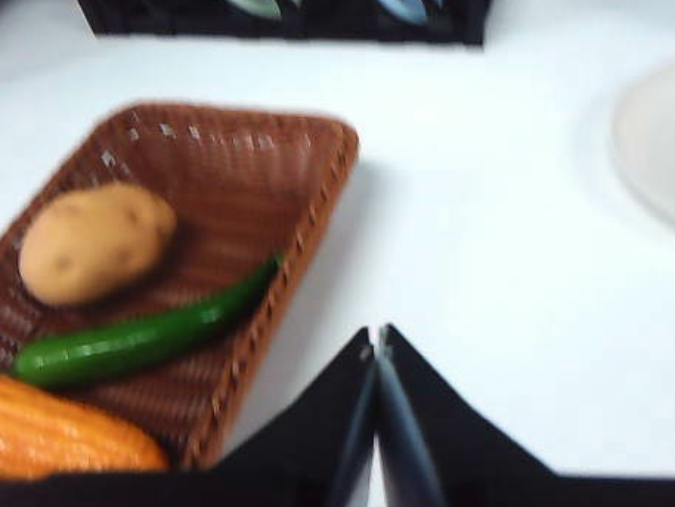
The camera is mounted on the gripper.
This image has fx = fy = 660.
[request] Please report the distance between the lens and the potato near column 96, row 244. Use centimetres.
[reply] The camera is 37.7 cm from the potato near column 96, row 244.
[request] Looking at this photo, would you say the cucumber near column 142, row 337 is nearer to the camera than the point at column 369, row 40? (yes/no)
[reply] Yes.
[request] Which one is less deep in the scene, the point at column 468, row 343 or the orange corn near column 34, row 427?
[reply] Pretty sure it's the orange corn near column 34, row 427.
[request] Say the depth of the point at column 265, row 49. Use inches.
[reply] Looks like 24.0 in.
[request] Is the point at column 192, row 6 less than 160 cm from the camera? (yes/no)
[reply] Yes.
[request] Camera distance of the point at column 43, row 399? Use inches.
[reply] The point at column 43, row 399 sits about 13.2 in away.
